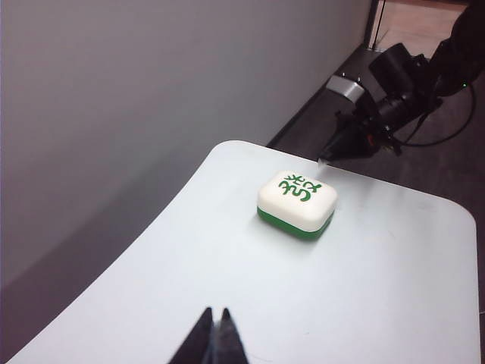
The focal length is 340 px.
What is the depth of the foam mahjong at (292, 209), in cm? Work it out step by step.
Actual size ≈ 8.6 cm
Edges: (284, 230), (307, 176)
Size in the image = √((307 − 284)² + (230 − 176)²) = 59 px
Distance from the camera = focal length × actual size / size in the image = 340 × 8.6 / 59 = 49.6 cm
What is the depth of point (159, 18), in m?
0.89
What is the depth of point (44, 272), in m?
0.82
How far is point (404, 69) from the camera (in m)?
0.53
